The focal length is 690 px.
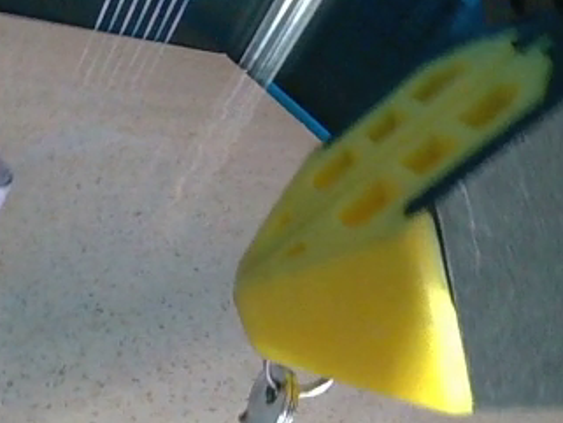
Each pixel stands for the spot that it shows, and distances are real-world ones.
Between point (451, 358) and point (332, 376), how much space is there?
21 millimetres

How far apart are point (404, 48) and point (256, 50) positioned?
20.1 centimetres

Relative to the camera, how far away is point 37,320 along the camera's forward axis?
35.2 cm

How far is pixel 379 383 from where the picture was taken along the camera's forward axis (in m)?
0.11

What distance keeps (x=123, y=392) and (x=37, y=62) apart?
36.7 cm

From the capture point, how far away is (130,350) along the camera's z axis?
1.225 ft

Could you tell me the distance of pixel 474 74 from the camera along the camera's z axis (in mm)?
122

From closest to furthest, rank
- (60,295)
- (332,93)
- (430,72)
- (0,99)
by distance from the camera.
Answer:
(430,72)
(60,295)
(0,99)
(332,93)

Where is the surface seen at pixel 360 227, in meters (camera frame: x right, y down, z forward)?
(0.012, 0.003, 0.107)

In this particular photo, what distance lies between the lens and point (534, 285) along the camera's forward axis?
0.10m

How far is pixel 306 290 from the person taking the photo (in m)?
0.11

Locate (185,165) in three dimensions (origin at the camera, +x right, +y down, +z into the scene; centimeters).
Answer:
(-8.5, -3.9, 59.8)

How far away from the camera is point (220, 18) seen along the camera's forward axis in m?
0.88

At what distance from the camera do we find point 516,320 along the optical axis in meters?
0.10

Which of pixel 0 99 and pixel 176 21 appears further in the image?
pixel 176 21

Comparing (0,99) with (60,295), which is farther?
(0,99)

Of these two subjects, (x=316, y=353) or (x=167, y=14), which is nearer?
(x=316, y=353)

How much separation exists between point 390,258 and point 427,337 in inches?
0.54

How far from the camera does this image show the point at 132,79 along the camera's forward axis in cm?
68.7

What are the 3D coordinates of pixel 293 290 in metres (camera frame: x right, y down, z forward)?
(0.002, 0.013, 0.110)

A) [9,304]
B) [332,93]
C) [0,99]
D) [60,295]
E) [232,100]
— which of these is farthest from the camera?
[332,93]

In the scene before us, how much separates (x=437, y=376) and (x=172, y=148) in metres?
0.53
